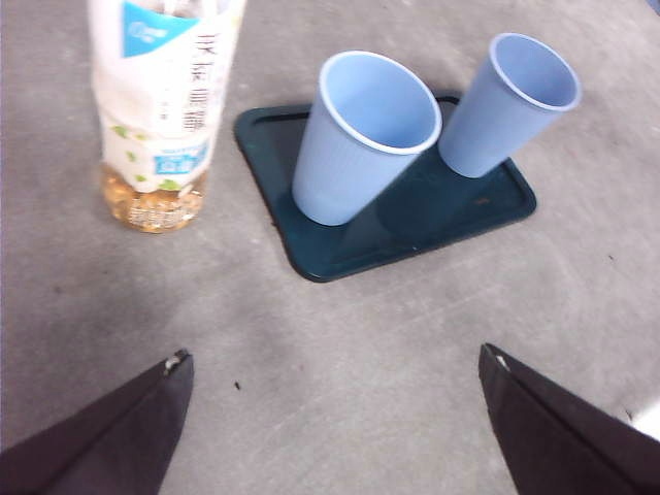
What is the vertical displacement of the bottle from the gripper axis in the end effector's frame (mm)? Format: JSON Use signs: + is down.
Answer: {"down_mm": -79}
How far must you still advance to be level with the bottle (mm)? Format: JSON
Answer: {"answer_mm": 105}
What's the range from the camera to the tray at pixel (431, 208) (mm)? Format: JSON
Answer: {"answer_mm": 413}
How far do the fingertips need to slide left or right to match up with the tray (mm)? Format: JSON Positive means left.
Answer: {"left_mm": -82}
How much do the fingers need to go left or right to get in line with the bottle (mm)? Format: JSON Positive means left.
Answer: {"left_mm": 74}
